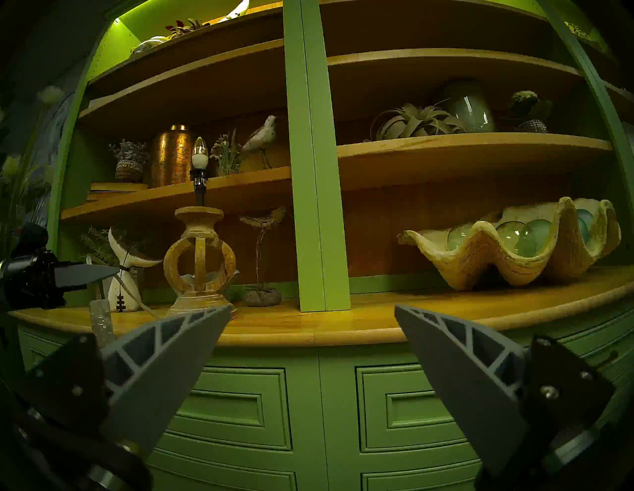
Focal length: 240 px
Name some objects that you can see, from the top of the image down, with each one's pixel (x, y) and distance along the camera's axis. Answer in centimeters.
air plant: [180, 29], 71.9 cm
green glass vase: [465, 100], 57.7 cm
potted plant: [529, 113], 52.4 cm
air plant: [409, 120], 56.0 cm
bird figurine: [260, 140], 69.5 cm
copper canister: [172, 149], 69.7 cm
air plant: [227, 153], 67.4 cm
potted plant: [132, 158], 74.4 cm
book: [100, 186], 68.3 cm
glass ball: [540, 228], 48.1 cm
wooden lamp base: [199, 233], 45.2 cm
glass ball: [458, 235], 56.1 cm
glass ball: [518, 237], 48.6 cm
bird figurine: [119, 300], 57.6 cm
green wooden cabinet: [366, 418], 31.5 cm

